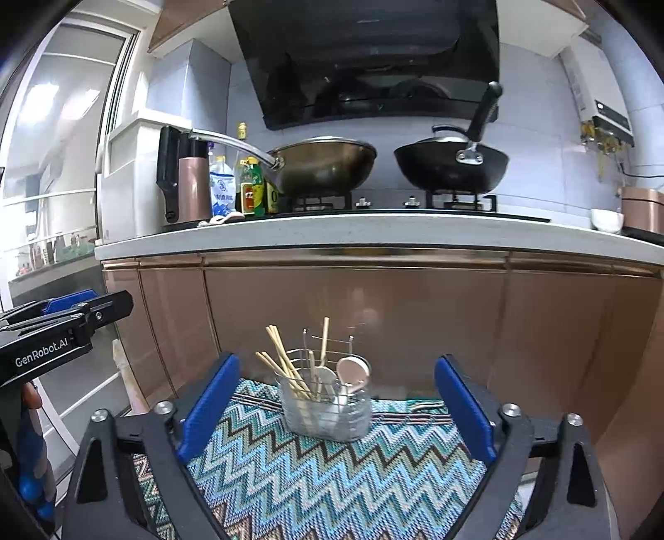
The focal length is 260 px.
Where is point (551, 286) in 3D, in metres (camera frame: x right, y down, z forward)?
(0.377, 0.005, 0.333)

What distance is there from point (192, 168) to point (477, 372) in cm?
77.1

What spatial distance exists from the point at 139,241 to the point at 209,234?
10.13 inches

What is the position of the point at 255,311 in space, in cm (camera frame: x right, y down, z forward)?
(-15.5, 5.4, 46.7)

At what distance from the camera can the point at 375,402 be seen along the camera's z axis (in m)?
0.453

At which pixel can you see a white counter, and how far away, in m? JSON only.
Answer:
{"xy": [374, 233], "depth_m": 0.372}

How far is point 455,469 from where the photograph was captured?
271 mm

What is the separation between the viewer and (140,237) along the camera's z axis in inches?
19.85

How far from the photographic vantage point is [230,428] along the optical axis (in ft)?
1.228

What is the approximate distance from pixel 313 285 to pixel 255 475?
32.2 cm

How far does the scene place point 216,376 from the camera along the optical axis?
0.301 ft

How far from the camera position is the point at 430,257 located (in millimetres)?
368

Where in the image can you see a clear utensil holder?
(328, 411)

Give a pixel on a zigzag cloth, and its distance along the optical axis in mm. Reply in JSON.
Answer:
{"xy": [332, 478], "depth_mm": 288}

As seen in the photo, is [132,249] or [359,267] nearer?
[359,267]

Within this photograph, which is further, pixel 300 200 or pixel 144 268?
pixel 300 200

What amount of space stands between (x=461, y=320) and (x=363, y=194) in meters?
0.662

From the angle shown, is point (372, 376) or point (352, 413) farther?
point (372, 376)

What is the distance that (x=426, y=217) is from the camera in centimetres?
34.7

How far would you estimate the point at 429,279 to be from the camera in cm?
37.8
